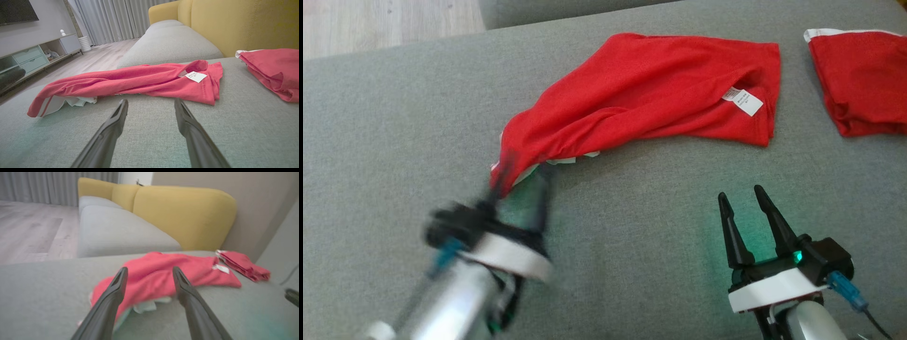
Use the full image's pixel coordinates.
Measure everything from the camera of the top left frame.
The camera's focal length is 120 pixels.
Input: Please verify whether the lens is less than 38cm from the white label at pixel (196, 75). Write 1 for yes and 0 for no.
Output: 1
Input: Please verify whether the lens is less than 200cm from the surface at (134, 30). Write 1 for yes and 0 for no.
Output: 0
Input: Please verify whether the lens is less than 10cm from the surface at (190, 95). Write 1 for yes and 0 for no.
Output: 0
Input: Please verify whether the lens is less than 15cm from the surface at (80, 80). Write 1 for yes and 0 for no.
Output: 0
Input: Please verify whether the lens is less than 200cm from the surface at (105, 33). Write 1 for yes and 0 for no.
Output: 0
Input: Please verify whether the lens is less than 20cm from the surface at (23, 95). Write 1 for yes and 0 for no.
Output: 0
